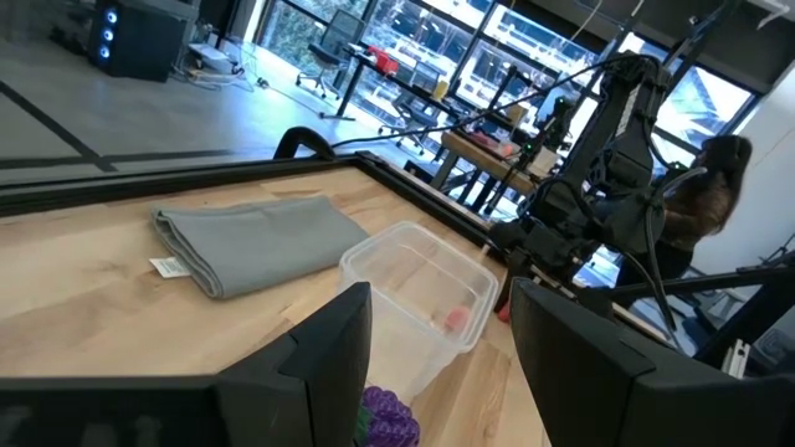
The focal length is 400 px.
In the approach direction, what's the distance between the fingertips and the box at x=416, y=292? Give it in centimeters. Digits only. 31.8
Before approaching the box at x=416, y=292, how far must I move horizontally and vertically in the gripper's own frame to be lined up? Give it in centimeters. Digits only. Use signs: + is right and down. (0.6, 17.5)
